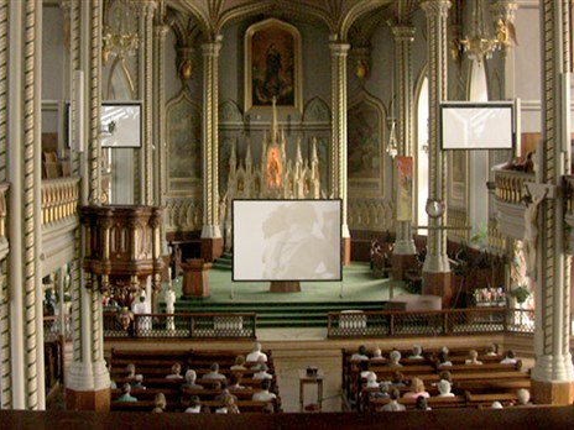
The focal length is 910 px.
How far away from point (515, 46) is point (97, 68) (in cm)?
1112

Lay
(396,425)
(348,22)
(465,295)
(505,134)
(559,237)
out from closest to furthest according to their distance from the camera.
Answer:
1. (396,425)
2. (559,237)
3. (505,134)
4. (465,295)
5. (348,22)

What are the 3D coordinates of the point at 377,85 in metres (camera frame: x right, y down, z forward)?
(3.15, -4.49, 31.72)

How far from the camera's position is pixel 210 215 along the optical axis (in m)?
30.0

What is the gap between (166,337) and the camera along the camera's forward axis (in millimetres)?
19851

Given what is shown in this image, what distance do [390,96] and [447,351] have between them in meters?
15.7

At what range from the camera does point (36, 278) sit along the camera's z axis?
9.92 meters

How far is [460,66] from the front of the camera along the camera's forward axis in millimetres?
25312

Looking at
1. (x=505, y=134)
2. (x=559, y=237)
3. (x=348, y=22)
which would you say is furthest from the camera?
(x=348, y=22)

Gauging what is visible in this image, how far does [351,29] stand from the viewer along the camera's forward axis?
1255 inches

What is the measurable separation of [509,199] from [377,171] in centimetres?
1510

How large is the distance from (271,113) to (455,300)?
12.4 m

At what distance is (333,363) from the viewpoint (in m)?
19.4

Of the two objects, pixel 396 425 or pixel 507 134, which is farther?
pixel 507 134

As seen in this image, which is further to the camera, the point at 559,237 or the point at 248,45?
the point at 248,45

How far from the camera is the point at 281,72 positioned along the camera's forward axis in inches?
1281

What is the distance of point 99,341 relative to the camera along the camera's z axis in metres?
14.3

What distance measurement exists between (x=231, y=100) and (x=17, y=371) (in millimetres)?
23653

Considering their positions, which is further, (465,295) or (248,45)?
(248,45)

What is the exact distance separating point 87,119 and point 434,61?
36.8 feet

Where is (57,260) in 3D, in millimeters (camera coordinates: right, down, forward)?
(-3051, 600, 12112)

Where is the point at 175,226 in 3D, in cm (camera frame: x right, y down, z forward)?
(-379, 40, 3087)

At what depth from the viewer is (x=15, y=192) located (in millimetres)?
9754
